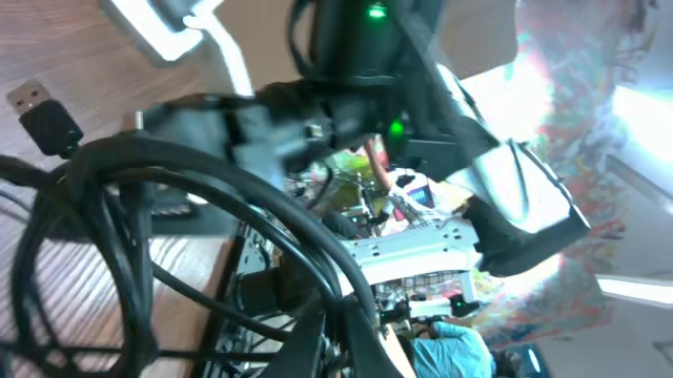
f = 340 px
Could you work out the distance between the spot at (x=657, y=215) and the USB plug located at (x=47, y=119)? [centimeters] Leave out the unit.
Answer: 468
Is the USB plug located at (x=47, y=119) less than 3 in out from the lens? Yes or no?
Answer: no
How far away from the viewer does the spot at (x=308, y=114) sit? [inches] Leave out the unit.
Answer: 8
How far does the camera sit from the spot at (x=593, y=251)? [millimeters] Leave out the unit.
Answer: 3717
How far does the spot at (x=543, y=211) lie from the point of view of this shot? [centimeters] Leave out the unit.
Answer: 36
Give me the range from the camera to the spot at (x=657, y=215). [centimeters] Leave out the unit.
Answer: 340
